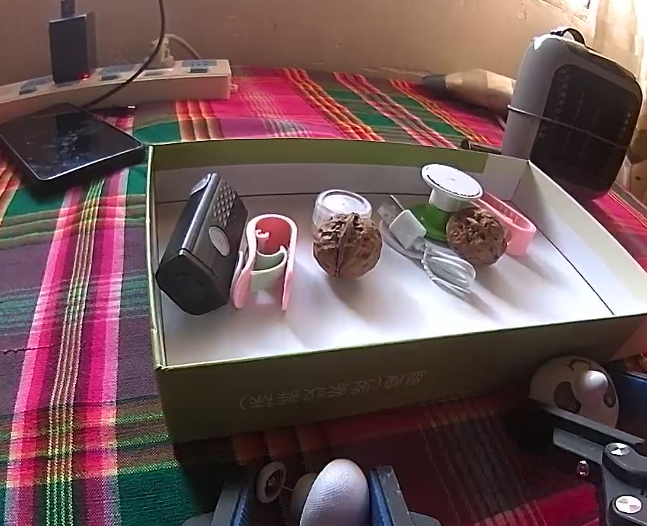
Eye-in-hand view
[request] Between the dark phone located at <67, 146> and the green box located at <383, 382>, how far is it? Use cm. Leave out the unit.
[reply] 26
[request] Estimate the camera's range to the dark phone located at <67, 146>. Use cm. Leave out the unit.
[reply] 26
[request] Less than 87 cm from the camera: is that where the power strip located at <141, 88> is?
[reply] Yep
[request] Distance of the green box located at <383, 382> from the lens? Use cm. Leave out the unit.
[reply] 13
